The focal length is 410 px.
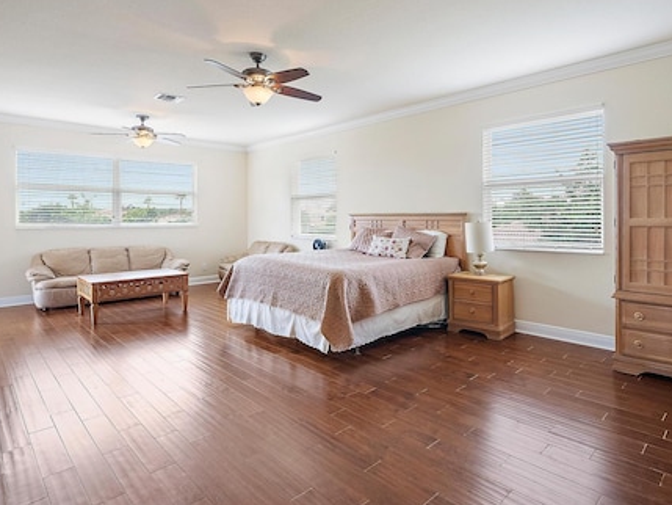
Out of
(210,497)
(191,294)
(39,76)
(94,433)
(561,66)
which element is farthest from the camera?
(191,294)

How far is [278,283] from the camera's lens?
420cm

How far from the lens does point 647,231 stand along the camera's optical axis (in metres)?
2.87

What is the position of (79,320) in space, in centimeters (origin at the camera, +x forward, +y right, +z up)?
(548, -310, -80)

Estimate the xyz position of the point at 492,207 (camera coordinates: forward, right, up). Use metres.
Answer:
(4.43, 1.79, 0.51)

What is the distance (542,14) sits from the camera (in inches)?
105

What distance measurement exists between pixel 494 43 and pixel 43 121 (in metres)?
6.45

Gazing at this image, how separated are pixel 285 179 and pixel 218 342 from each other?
388 cm

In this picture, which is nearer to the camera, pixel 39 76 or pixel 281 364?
pixel 281 364

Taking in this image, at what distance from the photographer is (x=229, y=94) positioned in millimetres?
4792

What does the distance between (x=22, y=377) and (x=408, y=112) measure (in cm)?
468

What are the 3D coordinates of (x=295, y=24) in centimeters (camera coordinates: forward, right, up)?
(297, -29, 171)

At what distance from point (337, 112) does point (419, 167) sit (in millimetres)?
1392

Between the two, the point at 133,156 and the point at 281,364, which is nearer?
the point at 281,364

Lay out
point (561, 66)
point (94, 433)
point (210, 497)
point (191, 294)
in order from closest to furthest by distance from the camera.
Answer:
point (210, 497) → point (94, 433) → point (561, 66) → point (191, 294)

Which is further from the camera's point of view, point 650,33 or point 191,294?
point 191,294

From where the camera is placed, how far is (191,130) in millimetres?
6929

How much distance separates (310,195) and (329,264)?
10.00 ft

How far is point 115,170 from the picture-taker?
7.17 meters

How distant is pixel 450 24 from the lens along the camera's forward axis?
2.88m

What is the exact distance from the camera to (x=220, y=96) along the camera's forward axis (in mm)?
4872

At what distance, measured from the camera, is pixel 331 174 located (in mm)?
6579

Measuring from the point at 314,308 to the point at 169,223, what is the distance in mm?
4977
